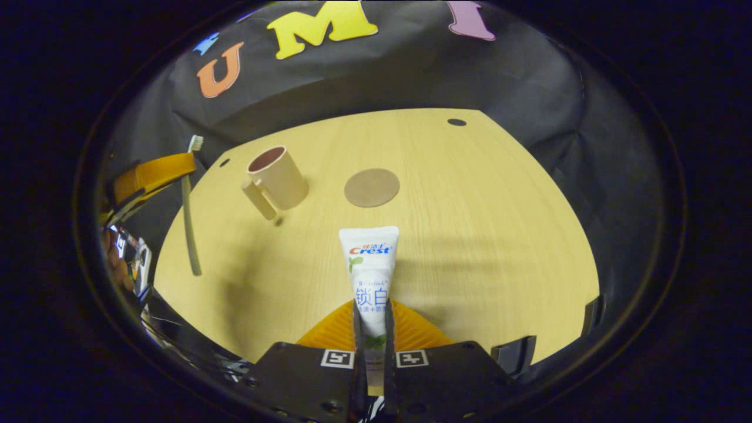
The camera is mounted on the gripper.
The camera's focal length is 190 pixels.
**Question:** Would a depth camera at this viewpoint give the toothpaste a greater depth reading than the cup?
**Answer:** No

**Question:** If you index the photo as a matrix with rows counted from the top, does the cup sit in an earlier row than the toothpaste?
**Answer:** Yes

